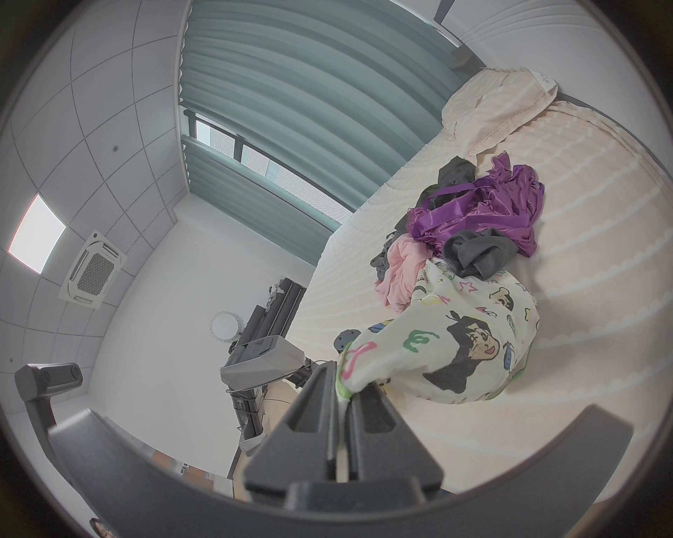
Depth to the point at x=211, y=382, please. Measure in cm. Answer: About 228.8 centimeters
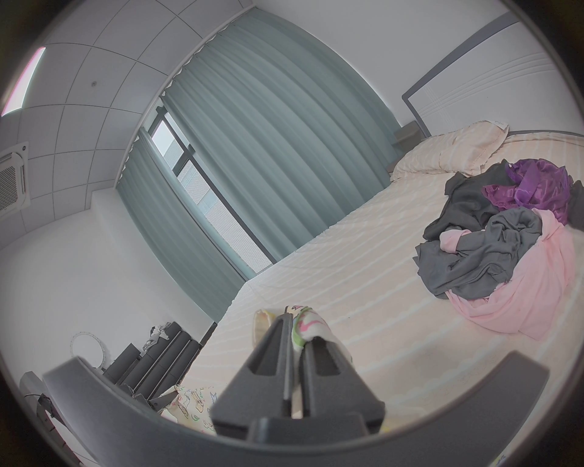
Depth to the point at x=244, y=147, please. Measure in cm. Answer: About 131.6 centimeters
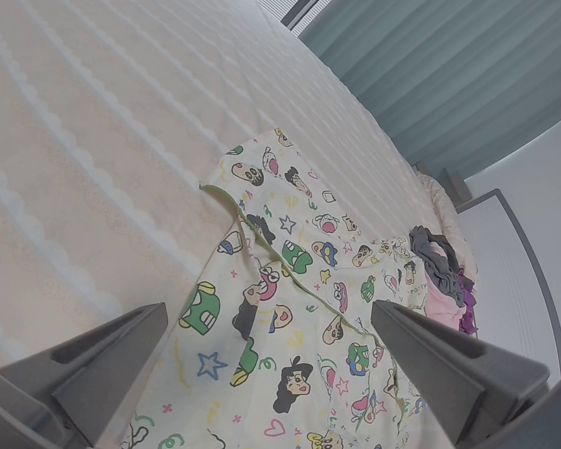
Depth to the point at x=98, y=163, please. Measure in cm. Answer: About 17.1 centimeters
